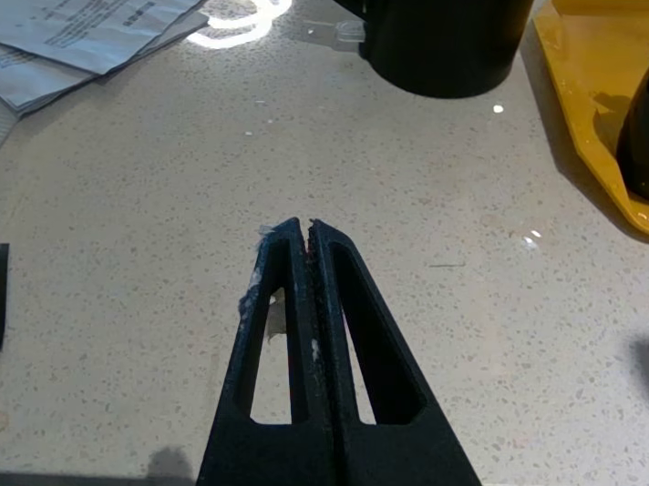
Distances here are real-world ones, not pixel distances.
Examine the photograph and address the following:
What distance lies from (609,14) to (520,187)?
26.8 centimetres

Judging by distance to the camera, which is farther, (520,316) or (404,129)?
(404,129)

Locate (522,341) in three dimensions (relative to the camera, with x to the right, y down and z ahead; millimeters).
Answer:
(129, 66, 403)

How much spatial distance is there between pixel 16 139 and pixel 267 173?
0.212 m

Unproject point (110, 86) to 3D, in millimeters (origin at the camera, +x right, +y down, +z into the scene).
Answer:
(-192, -140, 517)

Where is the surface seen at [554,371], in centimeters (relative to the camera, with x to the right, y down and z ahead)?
(14.6, 8.3, 39.2)

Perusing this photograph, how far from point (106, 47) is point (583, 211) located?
0.434m

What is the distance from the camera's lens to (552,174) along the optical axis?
500 mm

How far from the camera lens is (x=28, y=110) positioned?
488 mm

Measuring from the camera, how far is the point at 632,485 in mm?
353

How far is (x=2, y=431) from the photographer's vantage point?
33.1 centimetres

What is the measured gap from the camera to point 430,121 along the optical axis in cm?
52.7

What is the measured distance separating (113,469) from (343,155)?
0.297m

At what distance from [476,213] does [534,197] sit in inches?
2.04

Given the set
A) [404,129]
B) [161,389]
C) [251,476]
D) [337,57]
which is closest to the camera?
[251,476]

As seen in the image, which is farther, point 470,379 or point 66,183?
point 66,183

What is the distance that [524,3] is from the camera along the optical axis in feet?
1.669

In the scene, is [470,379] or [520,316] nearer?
[470,379]

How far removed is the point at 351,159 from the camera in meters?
0.490

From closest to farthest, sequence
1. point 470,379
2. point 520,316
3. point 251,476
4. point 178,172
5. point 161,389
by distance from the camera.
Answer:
point 251,476
point 161,389
point 470,379
point 520,316
point 178,172

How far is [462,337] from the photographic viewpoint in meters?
0.401

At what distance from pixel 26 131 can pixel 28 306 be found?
0.570ft

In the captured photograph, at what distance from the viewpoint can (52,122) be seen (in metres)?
0.484
